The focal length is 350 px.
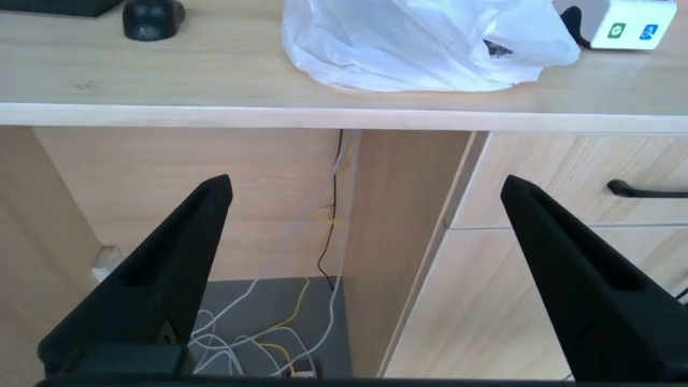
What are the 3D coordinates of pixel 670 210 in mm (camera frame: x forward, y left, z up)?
(428, -420, -9)

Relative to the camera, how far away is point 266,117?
0.27 metres

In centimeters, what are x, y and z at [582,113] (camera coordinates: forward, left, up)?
(30.4, -21.8, 7.9)

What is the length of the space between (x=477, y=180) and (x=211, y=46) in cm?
30.8

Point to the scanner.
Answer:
(630, 26)

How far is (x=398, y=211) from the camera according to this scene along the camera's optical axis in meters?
0.56

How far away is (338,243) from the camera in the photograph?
42.58 inches

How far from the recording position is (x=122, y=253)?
40.31 inches

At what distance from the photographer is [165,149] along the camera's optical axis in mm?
803

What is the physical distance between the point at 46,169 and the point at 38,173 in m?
0.02

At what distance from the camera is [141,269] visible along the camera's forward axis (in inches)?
3.30

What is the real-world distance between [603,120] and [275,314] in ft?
3.26

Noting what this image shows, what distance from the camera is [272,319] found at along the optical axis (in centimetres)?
108.1

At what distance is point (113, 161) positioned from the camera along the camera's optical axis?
80.9 cm

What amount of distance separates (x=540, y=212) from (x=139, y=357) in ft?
0.36

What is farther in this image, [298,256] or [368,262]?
[298,256]

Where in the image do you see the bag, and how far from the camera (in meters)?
(418,43), 0.278 meters

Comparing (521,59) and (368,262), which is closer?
(521,59)
